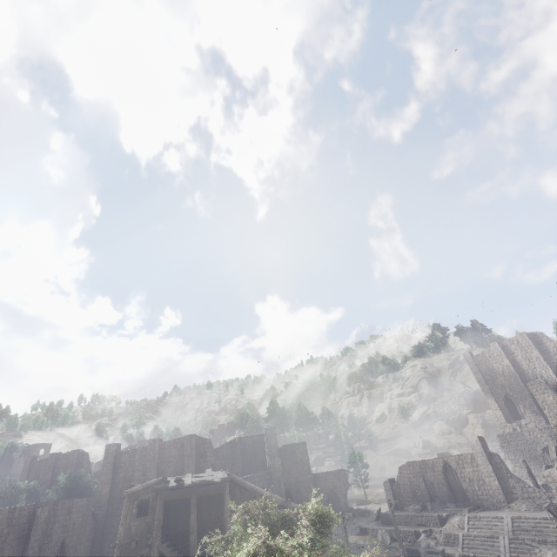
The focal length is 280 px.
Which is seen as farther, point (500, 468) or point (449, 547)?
point (500, 468)

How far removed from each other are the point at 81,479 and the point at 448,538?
4970cm

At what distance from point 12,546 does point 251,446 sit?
27330 millimetres

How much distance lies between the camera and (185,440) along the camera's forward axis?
33844mm

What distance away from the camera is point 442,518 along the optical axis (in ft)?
98.0

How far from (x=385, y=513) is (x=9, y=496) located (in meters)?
56.9

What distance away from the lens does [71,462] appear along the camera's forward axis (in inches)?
1998

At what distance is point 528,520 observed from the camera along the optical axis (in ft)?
79.1

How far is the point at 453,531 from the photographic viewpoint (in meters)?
27.5

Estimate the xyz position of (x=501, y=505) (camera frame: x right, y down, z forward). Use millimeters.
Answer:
(22694, 23048, 28312)

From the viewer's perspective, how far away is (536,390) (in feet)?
117

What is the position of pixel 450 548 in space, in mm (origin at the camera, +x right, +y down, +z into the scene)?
(16249, 25547, 26328)

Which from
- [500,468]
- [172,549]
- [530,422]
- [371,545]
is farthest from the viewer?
[530,422]

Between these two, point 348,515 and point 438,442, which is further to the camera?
point 438,442

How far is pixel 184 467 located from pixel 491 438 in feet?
208

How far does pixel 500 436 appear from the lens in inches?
1667

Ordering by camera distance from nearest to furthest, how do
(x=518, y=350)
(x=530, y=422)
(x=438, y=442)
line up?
(x=530, y=422), (x=518, y=350), (x=438, y=442)

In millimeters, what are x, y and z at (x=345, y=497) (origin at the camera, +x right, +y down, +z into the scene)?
(10257, 33722, 42906)

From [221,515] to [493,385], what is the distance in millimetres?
48759

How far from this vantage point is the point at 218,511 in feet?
69.4

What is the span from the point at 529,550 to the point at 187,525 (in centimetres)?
2678

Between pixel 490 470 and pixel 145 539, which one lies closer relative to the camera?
pixel 145 539

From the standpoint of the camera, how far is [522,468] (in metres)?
39.5
